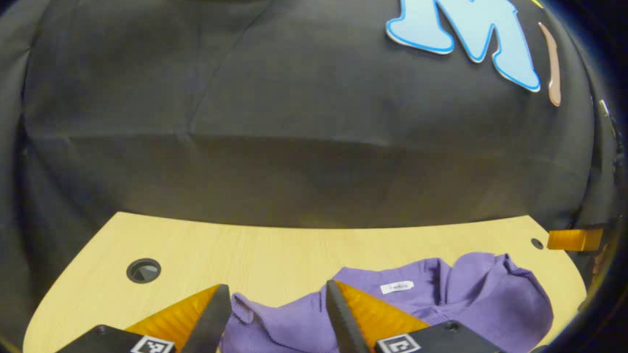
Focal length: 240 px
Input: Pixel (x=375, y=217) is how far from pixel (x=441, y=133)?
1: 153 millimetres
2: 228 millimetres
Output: 2
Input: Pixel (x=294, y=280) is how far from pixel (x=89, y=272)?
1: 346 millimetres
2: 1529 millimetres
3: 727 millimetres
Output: 1
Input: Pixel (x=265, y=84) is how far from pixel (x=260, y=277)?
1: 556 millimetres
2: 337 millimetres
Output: 2
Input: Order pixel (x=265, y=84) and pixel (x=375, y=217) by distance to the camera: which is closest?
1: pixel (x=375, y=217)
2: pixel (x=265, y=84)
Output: 2
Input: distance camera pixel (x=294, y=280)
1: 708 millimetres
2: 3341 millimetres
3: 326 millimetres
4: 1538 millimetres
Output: 3
